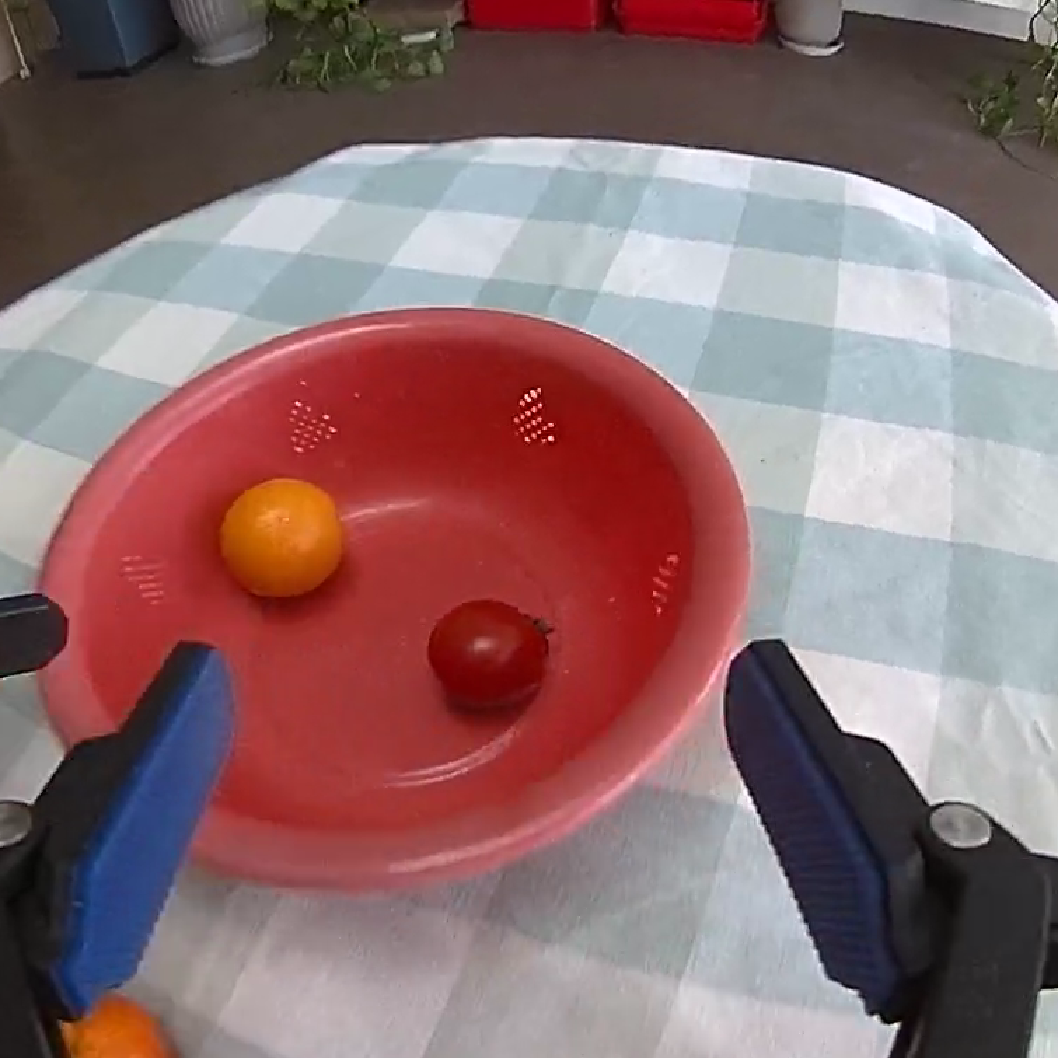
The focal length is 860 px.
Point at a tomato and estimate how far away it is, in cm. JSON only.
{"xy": [485, 652], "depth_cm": 23.0}
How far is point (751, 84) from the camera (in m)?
1.63
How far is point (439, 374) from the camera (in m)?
0.29
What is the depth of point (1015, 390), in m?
0.30
